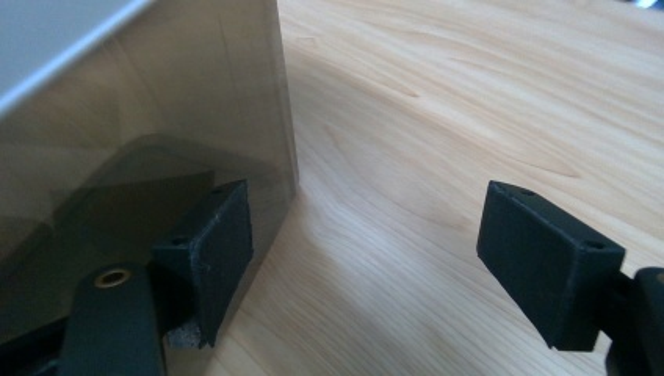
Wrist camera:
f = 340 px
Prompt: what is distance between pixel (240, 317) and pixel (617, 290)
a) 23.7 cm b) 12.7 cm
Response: b)

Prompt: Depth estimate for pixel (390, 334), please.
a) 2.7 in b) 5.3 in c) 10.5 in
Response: b)

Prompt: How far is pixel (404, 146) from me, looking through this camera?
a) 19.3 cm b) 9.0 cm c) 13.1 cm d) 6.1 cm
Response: a)

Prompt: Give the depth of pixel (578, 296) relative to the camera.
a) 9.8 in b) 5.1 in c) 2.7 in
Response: c)

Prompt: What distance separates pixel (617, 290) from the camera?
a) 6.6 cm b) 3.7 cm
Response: a)

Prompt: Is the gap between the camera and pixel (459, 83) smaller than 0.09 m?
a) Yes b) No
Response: b)

